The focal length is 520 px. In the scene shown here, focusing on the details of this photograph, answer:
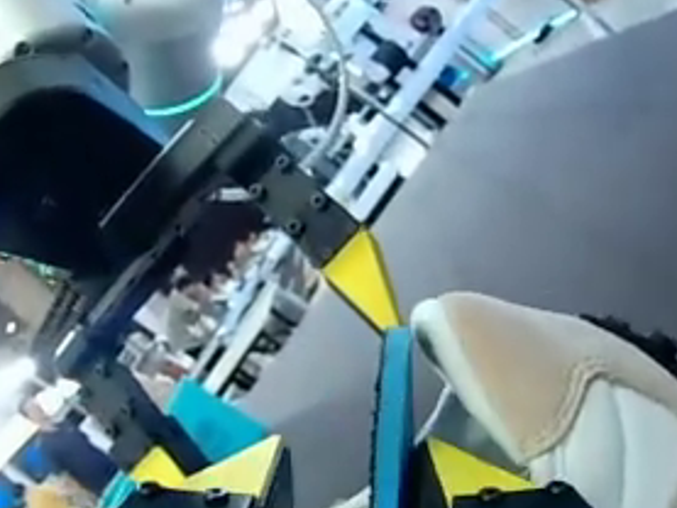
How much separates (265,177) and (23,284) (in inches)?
272.55

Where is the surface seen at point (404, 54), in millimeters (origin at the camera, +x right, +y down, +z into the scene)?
(399, -1219, 2987)

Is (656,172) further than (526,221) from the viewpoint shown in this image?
No

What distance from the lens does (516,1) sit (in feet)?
12.610

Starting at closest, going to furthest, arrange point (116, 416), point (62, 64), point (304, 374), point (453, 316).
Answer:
point (453, 316) < point (62, 64) < point (116, 416) < point (304, 374)

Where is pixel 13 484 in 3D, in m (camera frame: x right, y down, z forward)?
(-3.741, 2.654, 4.648)

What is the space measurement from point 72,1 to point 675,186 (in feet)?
1.153

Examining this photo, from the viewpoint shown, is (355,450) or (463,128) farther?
(463,128)

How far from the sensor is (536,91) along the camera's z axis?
22.75 inches

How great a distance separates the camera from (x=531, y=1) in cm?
367.8

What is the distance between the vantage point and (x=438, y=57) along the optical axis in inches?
90.69

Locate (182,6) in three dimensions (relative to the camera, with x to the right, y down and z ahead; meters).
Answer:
(-0.105, -0.163, 0.303)

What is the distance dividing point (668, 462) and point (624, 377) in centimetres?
2.2

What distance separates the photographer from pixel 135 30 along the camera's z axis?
294mm

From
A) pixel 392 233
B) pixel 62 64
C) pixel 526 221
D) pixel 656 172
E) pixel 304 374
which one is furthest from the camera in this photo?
pixel 392 233

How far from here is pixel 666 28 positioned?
1.135ft

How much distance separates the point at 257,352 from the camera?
6.922 ft

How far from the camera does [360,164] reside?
2.505 metres

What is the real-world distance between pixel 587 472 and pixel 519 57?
4.624 m

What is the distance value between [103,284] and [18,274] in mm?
6866

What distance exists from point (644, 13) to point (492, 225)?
1.699m

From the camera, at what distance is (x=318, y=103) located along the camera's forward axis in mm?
2625
